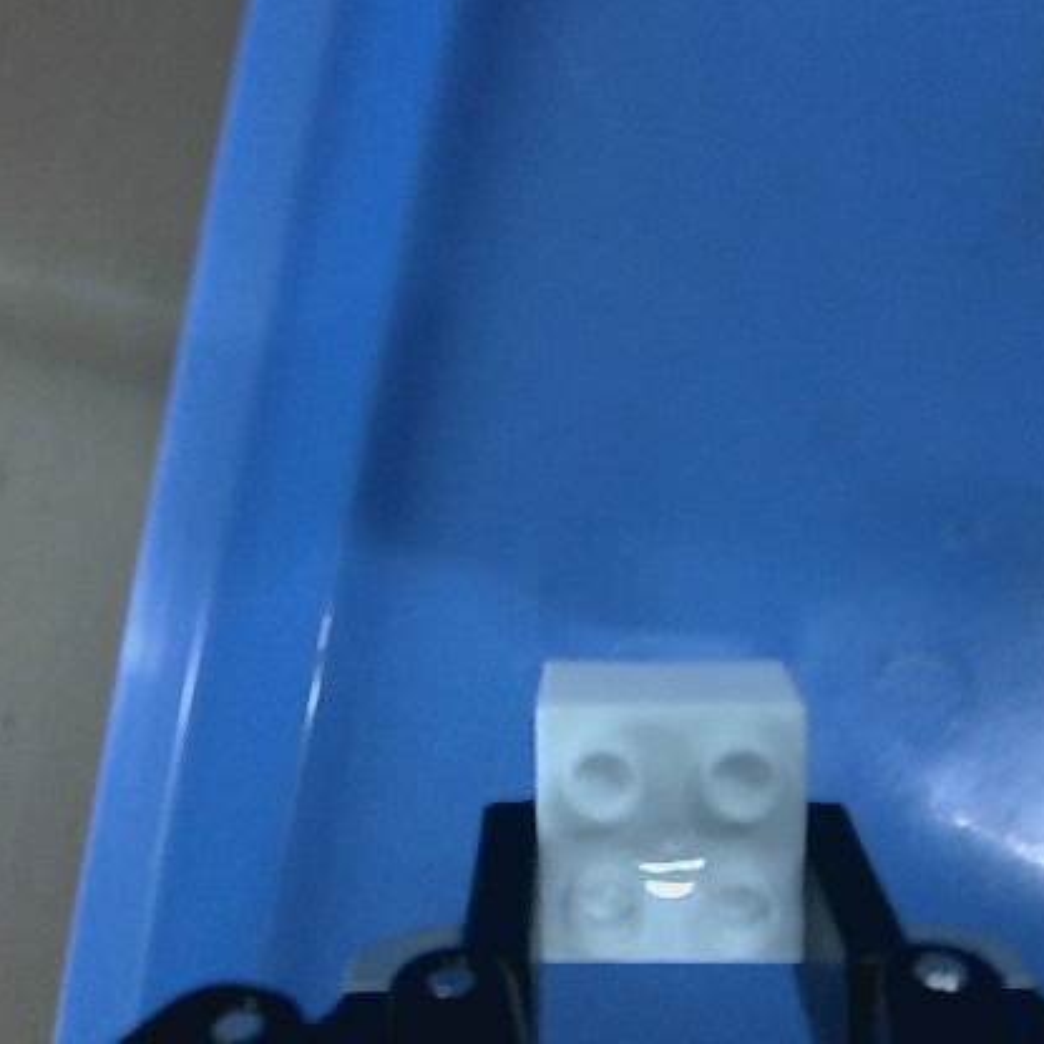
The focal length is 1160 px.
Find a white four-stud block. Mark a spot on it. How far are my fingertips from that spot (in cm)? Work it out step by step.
Where the fingertips would meet: at (675, 862), depth ≈ 16.0 cm
White four-stud block: at (670, 811), depth ≈ 14.8 cm
Forward = object depth - fingertip depth = 14.8 - 16.0 = -1.2 cm
Right of the fingertips ≈ -0.2 cm
Down from the fingertips ≈ -1.1 cm
Straight-line distance = sqrt(forward^2 + right^2 + down^2) = sqrt((-1.2)^2 + (-0.2)^2 + (-1.1)^2) = 1.6 cm
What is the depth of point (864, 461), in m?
0.200
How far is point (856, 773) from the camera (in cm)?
20.5
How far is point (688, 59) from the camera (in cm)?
19.7
